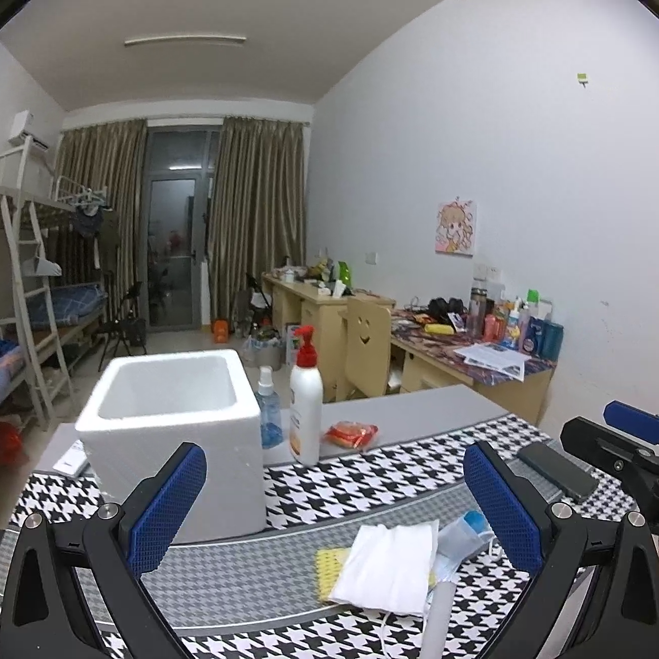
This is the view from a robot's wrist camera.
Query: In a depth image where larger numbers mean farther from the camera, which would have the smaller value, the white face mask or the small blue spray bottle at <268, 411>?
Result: the white face mask
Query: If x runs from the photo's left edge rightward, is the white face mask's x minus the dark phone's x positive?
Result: no
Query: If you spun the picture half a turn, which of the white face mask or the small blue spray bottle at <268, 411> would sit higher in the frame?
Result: the white face mask
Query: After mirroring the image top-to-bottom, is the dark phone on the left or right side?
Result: right
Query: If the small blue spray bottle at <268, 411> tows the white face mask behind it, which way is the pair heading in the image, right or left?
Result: left
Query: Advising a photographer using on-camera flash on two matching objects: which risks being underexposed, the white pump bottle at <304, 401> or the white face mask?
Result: the white pump bottle
